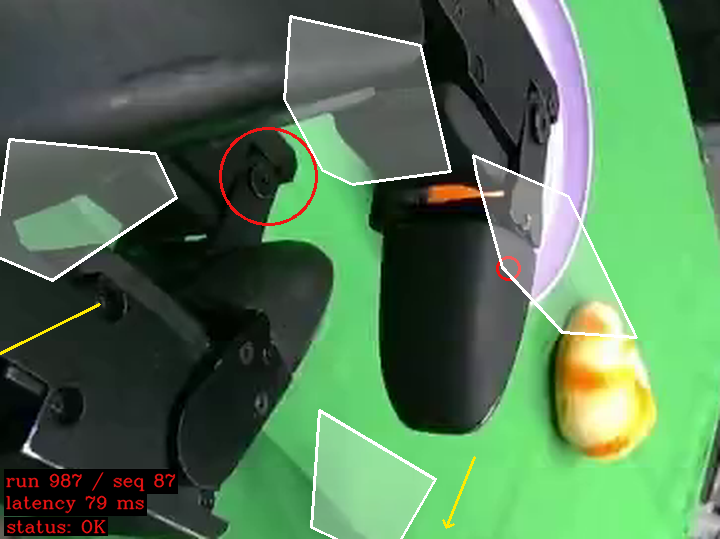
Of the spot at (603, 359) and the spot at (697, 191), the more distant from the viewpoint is the spot at (697, 191).
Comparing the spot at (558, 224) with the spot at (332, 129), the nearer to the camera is the spot at (332, 129).
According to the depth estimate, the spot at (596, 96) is fifty-four centimetres from the camera.
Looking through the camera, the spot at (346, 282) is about thirty-three centimetres away.
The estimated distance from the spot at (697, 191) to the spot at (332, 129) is fifty-two centimetres.
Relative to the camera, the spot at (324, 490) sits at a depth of thirty-two centimetres.
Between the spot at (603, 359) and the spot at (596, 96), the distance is twenty centimetres.
